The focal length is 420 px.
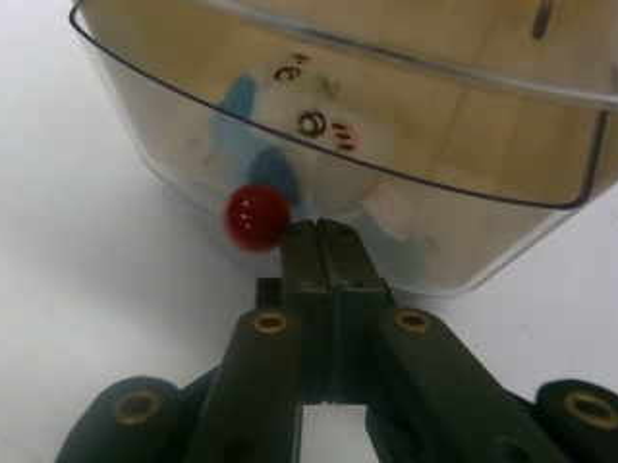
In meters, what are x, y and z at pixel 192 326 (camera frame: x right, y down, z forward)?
(-0.042, 0.034, 0.147)

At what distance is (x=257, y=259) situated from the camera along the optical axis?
0.523 ft

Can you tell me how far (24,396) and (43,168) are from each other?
9.3cm

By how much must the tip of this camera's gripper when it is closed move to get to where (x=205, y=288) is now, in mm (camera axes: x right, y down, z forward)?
(-39, 15, 40)

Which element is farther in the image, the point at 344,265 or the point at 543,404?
the point at 344,265

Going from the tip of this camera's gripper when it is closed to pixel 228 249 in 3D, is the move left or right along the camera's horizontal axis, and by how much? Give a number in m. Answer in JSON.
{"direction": "left", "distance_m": 0.031}

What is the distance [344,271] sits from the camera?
0.084 metres

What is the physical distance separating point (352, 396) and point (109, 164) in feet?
0.481

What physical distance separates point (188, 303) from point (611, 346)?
150 mm

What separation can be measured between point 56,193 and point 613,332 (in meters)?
0.218

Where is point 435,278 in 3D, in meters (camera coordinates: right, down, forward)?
(0.043, 0.016, 0.146)

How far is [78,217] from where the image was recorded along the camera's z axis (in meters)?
0.163

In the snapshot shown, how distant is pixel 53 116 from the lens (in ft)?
0.603

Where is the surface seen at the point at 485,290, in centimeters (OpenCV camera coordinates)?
(6.5, 2.2, 16.0)

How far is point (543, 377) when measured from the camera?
0.147 metres

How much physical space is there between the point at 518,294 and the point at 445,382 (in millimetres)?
117

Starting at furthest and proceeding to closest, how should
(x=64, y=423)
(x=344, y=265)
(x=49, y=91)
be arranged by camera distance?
(x=49, y=91)
(x=64, y=423)
(x=344, y=265)

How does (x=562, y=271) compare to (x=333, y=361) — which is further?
(x=562, y=271)

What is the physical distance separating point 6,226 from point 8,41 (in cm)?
11.1

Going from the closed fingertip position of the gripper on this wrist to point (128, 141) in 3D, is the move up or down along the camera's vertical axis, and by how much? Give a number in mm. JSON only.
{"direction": "up", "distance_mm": 46}

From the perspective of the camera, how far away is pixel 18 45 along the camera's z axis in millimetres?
202

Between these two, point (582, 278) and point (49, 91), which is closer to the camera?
point (582, 278)

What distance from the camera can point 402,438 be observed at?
0.066 meters

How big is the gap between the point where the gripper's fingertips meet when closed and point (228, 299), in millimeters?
52

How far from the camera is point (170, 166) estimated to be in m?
0.167

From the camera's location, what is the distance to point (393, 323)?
7.3cm

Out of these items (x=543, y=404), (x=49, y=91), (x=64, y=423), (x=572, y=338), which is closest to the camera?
(x=543, y=404)
